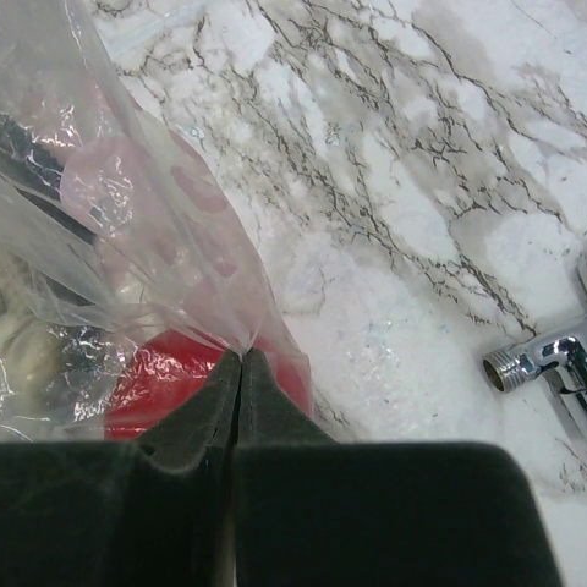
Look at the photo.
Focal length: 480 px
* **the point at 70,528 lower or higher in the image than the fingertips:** lower
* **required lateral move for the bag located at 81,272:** left
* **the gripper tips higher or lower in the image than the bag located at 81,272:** lower
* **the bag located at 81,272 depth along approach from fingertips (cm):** 7.2
